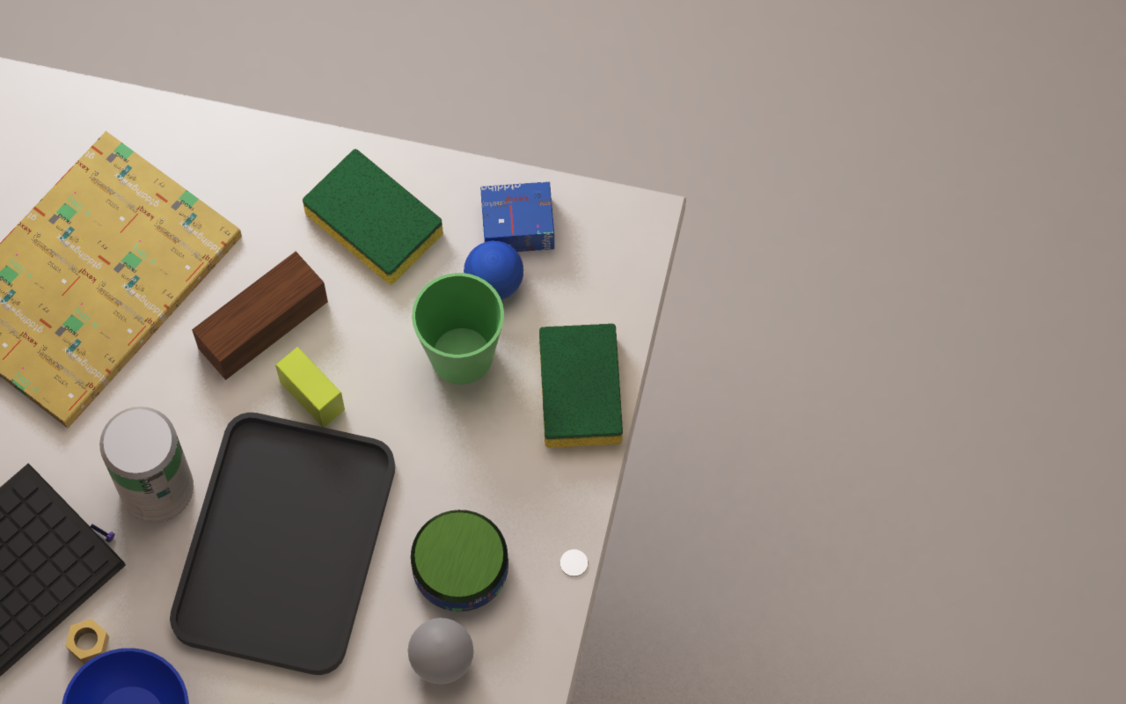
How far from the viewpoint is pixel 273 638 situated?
7.822 feet

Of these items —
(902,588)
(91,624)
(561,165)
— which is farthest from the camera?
(561,165)

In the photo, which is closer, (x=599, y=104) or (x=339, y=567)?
(x=339, y=567)

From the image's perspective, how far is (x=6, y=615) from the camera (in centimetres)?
237.8

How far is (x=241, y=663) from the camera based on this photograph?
2379 mm

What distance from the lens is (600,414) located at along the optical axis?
243.6 cm

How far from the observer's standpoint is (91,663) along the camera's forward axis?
7.690 ft

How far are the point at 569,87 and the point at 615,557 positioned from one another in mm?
597

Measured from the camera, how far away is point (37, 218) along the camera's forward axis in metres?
2.524

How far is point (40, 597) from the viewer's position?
2.384 meters

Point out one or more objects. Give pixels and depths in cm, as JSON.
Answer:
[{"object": "sponge", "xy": [581, 385], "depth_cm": 244.6}]

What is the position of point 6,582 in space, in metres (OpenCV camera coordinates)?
(-0.487, 0.201, 2.389)

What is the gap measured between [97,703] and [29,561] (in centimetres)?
14.2

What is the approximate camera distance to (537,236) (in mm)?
2499

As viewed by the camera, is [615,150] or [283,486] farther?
[615,150]

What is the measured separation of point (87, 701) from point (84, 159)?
0.519 meters

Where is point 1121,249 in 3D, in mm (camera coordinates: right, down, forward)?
(656, -121, 3213)

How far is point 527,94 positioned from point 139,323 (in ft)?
3.027
